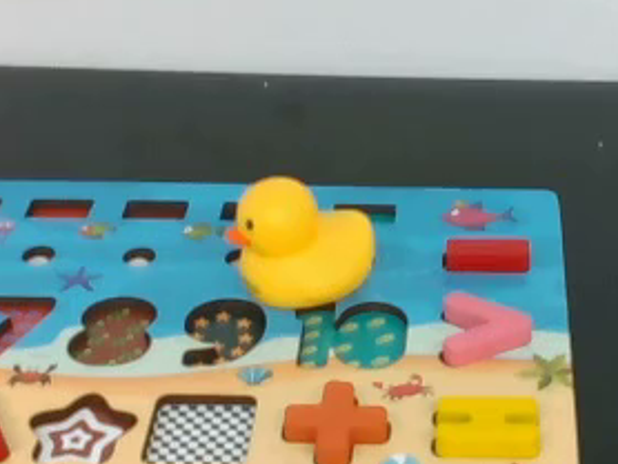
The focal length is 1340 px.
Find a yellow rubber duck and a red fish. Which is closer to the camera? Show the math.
Yellow rubber duck: pixel (310, 256), depth ~ 41.6 cm
Red fish: pixel (467, 216), depth ~ 46.8 cm
Comparison: 41.6 < 46.8
Closer: yellow rubber duck
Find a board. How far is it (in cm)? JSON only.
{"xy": [92, 305], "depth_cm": 43.0}
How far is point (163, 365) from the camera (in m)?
0.41
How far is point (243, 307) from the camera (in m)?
0.43
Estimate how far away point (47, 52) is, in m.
0.55
